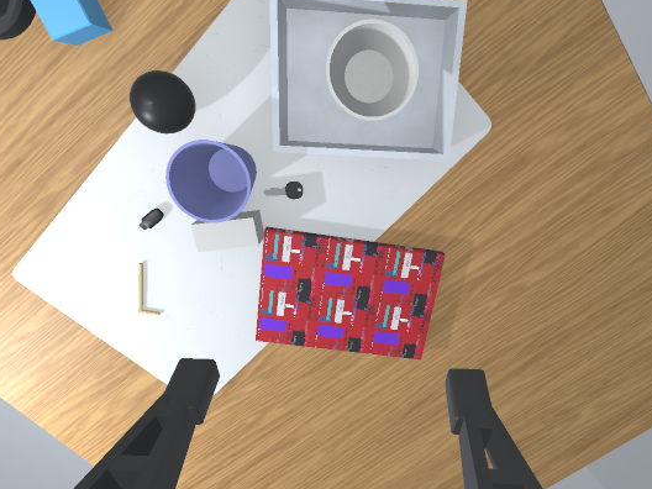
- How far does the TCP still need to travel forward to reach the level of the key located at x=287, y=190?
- 341 mm.
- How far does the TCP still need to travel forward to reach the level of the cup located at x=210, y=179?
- 336 mm.
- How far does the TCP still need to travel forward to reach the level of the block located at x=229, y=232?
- 295 mm.
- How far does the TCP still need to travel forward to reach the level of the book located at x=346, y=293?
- 299 mm.
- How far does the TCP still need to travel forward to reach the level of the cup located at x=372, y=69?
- 382 mm.
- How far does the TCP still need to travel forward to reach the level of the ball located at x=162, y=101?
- 314 mm.
